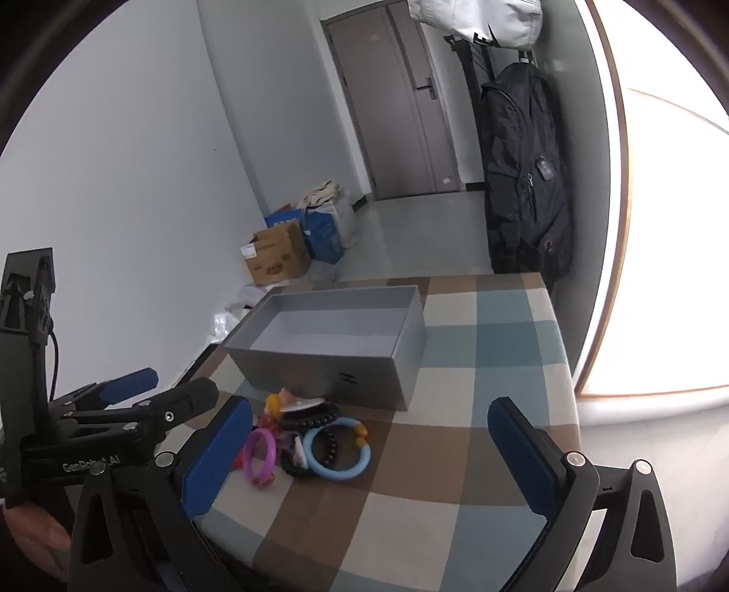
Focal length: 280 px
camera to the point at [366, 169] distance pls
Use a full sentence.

In this image, the depth of the point at [366, 169] is roughly 239.6 cm.

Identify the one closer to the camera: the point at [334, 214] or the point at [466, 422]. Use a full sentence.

Between the point at [334, 214] and the point at [466, 422], the one that comes first in depth is the point at [466, 422].

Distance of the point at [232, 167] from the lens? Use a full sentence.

Seen from the camera, the point at [232, 167] lies at a depth of 112.3 cm.

